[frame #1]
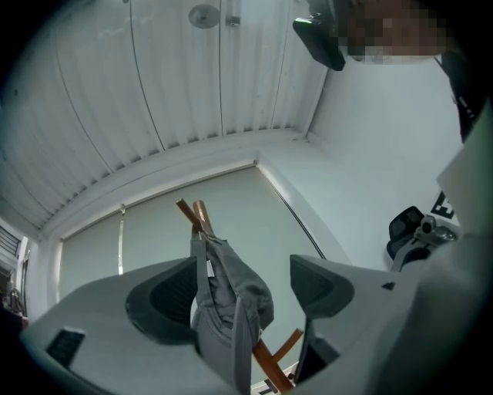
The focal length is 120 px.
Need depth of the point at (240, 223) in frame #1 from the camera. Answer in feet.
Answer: 3 ft
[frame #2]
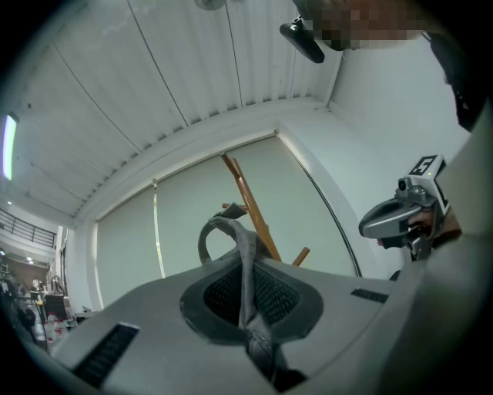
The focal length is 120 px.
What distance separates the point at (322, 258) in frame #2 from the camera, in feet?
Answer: 3 ft
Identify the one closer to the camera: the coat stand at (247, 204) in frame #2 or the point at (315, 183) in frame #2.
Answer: The coat stand at (247, 204) in frame #2
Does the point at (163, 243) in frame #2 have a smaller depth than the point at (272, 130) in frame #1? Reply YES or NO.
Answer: YES
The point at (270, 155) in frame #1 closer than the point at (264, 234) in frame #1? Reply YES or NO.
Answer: NO
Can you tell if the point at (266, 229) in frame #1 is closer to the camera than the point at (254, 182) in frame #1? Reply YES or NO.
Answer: YES
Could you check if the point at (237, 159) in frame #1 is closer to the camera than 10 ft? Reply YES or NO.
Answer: YES
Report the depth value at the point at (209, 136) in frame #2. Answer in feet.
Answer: 4 ft
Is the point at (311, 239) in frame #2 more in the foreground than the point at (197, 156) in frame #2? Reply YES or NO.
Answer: YES
